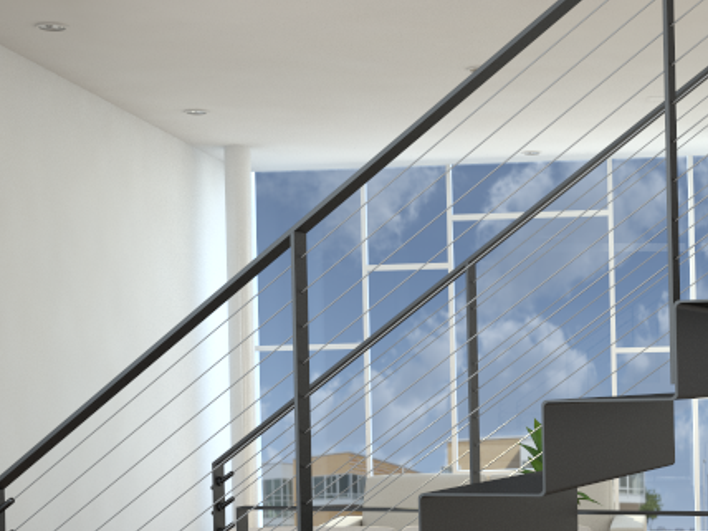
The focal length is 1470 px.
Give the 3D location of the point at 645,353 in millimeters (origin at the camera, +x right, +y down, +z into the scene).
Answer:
(1811, 540, 8983)

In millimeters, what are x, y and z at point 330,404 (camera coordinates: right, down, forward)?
(-151, 884, 9324)

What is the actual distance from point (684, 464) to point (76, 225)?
4.16m

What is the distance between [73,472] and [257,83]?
1.92 metres

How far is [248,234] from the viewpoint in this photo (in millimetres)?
8447

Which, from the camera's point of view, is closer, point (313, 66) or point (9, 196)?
point (9, 196)

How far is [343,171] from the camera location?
30.9 feet

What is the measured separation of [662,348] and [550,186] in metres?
1.23

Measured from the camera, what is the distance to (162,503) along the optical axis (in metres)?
7.68

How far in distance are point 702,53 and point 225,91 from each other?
220 centimetres

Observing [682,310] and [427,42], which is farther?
[427,42]

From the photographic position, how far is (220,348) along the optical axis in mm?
8865

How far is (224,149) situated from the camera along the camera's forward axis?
28.0 feet

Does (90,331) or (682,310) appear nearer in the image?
(682,310)

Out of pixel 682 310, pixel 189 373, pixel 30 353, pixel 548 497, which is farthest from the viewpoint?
pixel 189 373

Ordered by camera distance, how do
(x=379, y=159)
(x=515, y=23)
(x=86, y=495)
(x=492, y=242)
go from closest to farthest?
(x=379, y=159), (x=492, y=242), (x=515, y=23), (x=86, y=495)

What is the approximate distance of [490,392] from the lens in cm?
914

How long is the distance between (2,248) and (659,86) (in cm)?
307

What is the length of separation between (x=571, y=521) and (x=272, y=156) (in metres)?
5.68

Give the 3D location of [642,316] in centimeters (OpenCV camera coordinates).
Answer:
(179, 31, 901)

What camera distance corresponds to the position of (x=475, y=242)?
9.23m

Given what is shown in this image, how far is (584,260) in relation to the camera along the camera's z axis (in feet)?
29.8

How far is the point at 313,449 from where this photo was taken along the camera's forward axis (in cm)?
932
